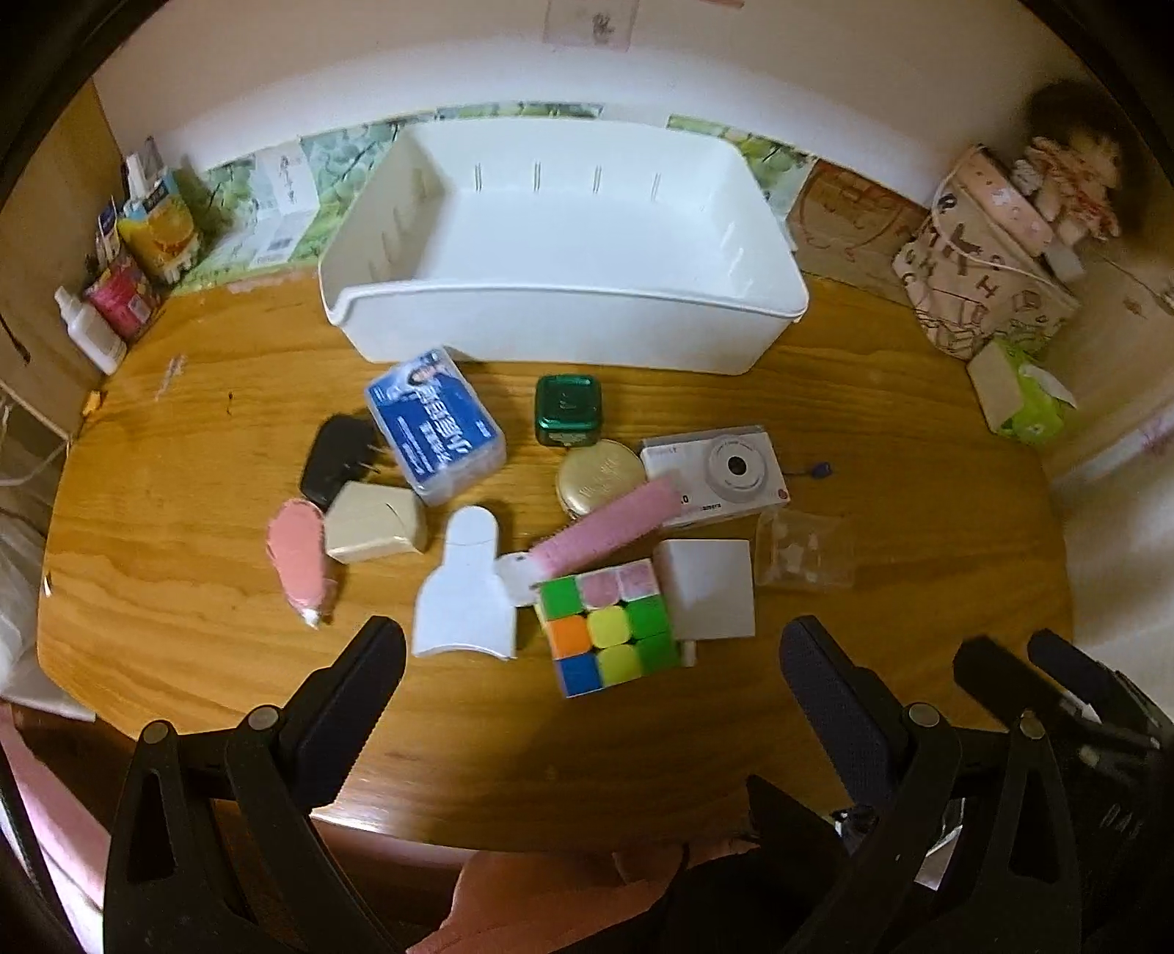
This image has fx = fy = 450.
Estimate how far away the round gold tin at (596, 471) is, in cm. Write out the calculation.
Real size ≈ 5.2 cm
Edges: (557, 493), (634, 452)
Size in the image = √((634 - 557)² + (493 - 452)²) = 87 px
Depth = focal length · real size / size in the image = 450 · 5.2 / 87 = 26.9 cm
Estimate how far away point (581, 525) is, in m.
0.23
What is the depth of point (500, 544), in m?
0.26
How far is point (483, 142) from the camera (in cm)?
31.9
